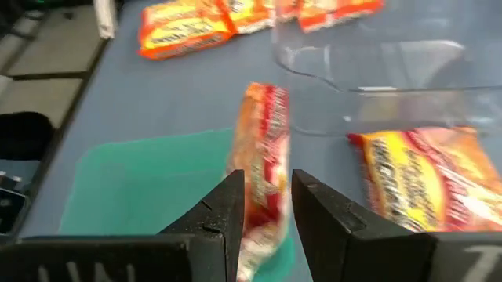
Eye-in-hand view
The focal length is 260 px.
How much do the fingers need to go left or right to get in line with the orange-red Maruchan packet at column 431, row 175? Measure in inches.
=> right: 5.7
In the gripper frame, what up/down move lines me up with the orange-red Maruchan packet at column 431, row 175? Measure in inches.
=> down: 1.9
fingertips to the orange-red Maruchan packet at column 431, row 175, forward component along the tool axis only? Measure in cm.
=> 9.6
